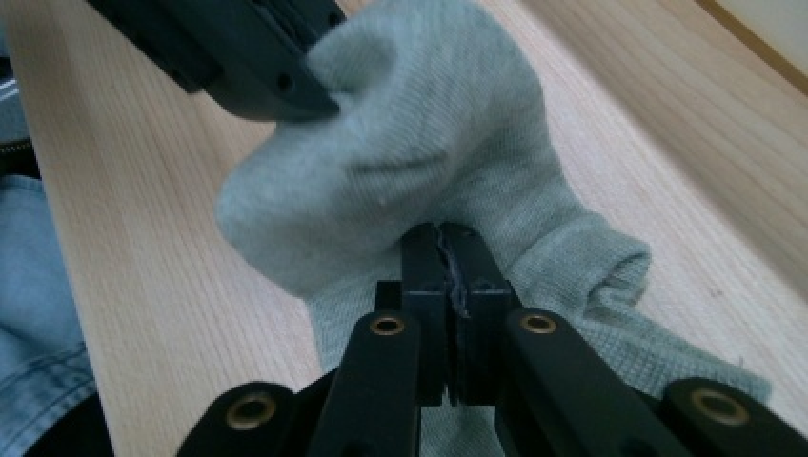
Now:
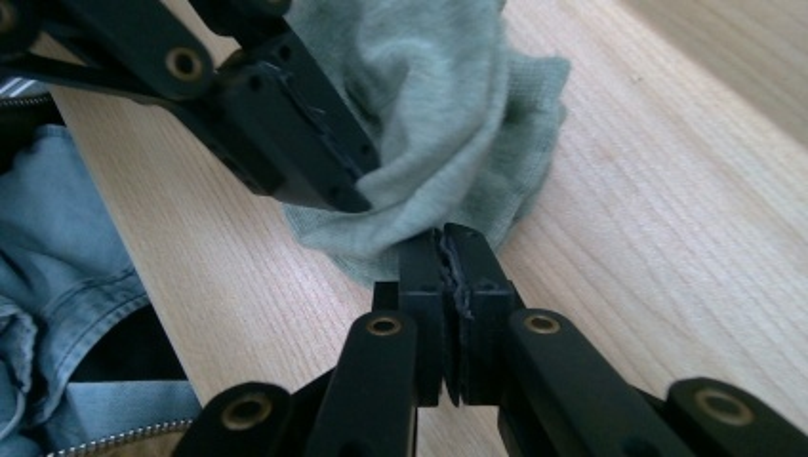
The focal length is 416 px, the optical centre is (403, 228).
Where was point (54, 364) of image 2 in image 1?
out of view
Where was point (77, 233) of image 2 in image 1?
[32, 299]
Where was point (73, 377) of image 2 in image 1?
out of view
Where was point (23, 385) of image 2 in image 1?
out of view
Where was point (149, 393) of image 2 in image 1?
out of view
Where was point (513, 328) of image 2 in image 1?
on the gripper
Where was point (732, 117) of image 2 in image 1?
out of view
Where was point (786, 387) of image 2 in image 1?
out of view
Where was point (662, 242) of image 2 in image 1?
out of view
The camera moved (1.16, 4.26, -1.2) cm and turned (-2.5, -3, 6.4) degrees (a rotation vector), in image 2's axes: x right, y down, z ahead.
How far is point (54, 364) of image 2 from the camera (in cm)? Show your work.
In image 1: out of view, so can't triangulate
Depth by eye ≈ 18.0 cm
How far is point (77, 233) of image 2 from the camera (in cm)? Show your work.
In image 1: (32, 299)
Lens distortion: small
Corrected for the turn = (32, 299) rotated by (2.5, 3, -6.4) degrees = (81, 315)
Disparity in y = 315 − 233 = 82 px
Pixels from centre = 315 − 228 = 87 px
Depth = (focal length × move down − pixels from centre × move ahead) / disparity = (416 × 4.26 − 87 × (-1.2)) / 82 = (1772.16 − (-104.4)) / 82 = 1876.56 / 82 = 22.9 cm
